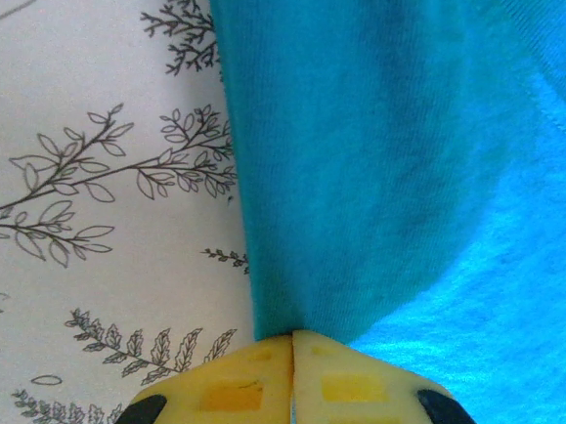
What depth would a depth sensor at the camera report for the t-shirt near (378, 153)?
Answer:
77mm
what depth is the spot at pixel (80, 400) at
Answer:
80mm
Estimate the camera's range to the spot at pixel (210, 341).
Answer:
87mm
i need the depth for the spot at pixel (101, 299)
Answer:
75mm
